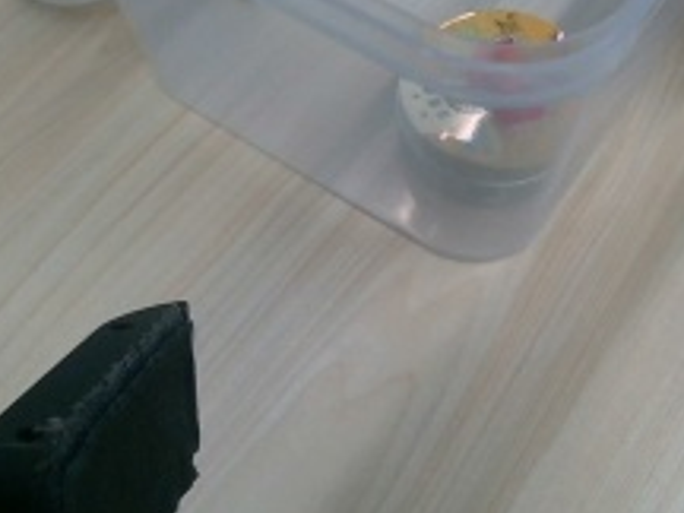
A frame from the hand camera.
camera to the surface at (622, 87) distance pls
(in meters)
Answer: ~0.270 m
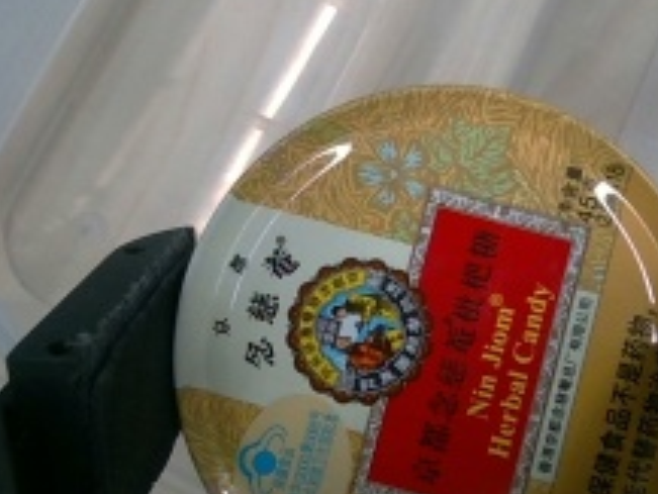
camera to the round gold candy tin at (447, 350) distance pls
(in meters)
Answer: ~0.080 m
